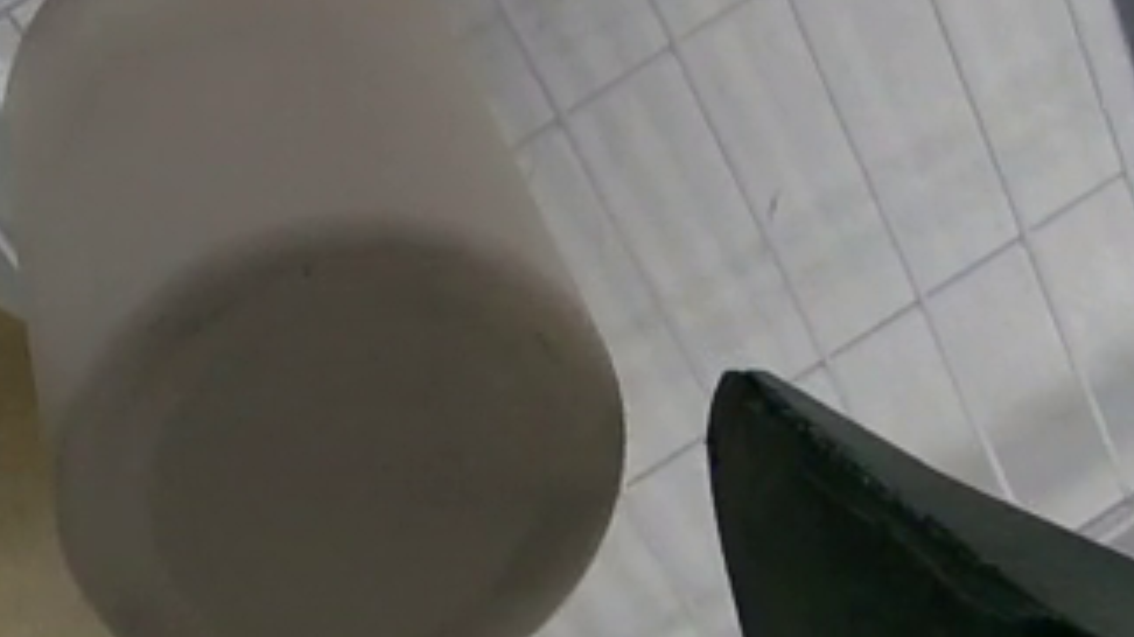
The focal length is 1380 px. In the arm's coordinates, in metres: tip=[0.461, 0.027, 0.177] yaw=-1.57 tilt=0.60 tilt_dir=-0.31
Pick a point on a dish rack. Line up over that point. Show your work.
Dish rack: at (789, 26)
Where the gripper would land: (315, 392)
Error right in the picture ≈ 0.139 m
Error up in the picture ≈ 0.009 m
Picture right, in the arm's axes = (cos(yaw), sin(yaw)) = (cos(-1.57), sin(-1.57)) = (0.001, -1.000)
Picture up, in the arm's axes = (-sin(yaw), cos(yaw)) = (1.000, 0.001)
Move = error right · picture right + error up · picture up = 0.139 · (0.001, -1.000) + 0.009 · (1.000, 0.001) = (0.009, -0.139) m
Target = tip + move = (0.461, 0.027) + (0.009, -0.139) = (0.470, -0.112) m
Length of the move = √(0.009² + (-0.139)²) = 0.139 m
Lined up to begin with (within 0.02 m)? 0.139 ≥ 0.02, so no
